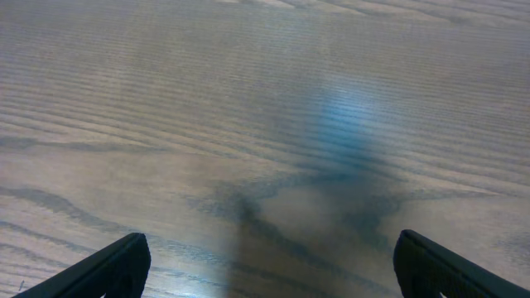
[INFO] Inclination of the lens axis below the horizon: 65°
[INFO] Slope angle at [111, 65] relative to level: 0°
